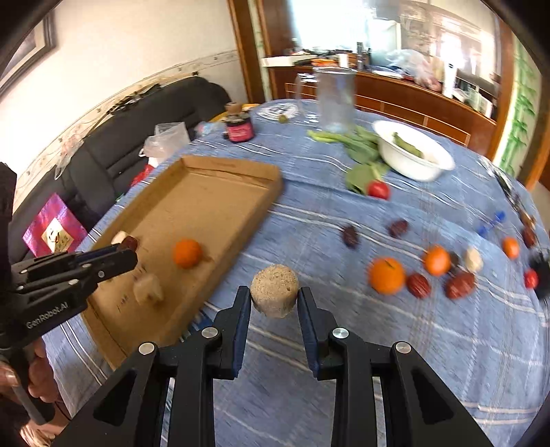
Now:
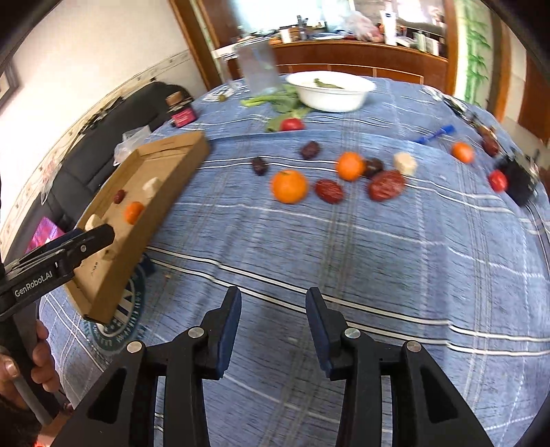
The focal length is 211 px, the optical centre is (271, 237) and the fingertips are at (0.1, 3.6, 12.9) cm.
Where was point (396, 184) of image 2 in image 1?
[467, 285]
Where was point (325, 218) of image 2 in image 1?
[411, 313]
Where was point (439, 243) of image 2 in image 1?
[485, 343]
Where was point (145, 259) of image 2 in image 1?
[203, 319]
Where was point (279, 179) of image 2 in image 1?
[382, 268]
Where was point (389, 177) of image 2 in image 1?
[465, 280]
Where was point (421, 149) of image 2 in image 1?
[485, 244]
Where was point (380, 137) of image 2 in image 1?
[456, 225]
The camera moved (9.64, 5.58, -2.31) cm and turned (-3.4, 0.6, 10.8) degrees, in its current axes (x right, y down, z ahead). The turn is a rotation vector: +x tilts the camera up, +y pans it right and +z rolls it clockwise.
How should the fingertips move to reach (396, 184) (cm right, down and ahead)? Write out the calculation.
In image 1: (467, 285)
Lens distortion: too large to triangulate
Depth by eye: about 17.3 cm
Right of the camera: about 11.9 cm
Down from the camera: about -5.0 cm
From the fingertips = (right, down, depth) - fingertips = (11.9, -5.0, 17.3) - (0.1, 3.6, 12.9) = (11.8, -8.6, 4.4) cm
Would the fingertips close on that exact spot? no
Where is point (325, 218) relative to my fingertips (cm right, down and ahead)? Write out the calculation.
In image 1: (411, 313)
Lens distortion: too large to triangulate
Depth by eye: about 19.2 cm
Right of the camera = (x - centre x) * depth / focal length = (325 - 271) * 19.2 / 211 = 4.9 cm
Down from the camera = (y - centre y) * depth / focal length = (218 - 237) * 19.2 / 211 = -1.7 cm
From the fingertips = (right, down, depth) - fingertips = (4.9, -1.7, 19.2) - (0.1, 3.6, 12.9) = (4.8, -5.3, 6.3) cm
Would the fingertips close on that exact spot? no
